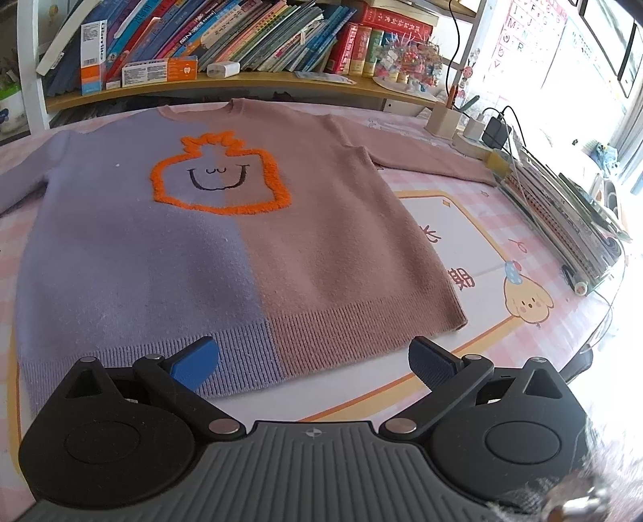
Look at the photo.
How far away from the viewer does the knitted sweater @ x=249, y=249 sit, in centimeters? A rough figure will do.
Answer: approximately 22 cm
Need the farther of the point at x=252, y=154 and the wooden bookshelf @ x=225, y=82 from the camera.
Answer: the wooden bookshelf @ x=225, y=82
how far between the wooden bookshelf @ x=225, y=82 and the point at x=332, y=339
Measure in centimeters. A rough figure will do.
Answer: approximately 50 cm
